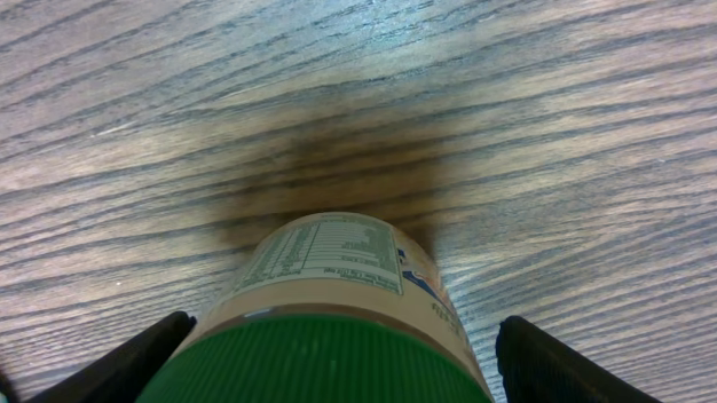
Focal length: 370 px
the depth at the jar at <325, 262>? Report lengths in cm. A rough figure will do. The depth is 8 cm.
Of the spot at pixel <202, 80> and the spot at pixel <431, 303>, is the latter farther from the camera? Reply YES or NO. NO
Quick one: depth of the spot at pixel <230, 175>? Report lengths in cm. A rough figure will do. Around 12 cm.
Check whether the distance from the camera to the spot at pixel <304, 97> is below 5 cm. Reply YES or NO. NO
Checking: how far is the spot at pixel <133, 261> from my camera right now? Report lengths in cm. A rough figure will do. I'd say 12 cm.
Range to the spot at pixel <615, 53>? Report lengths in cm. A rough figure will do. Its depth is about 11 cm.
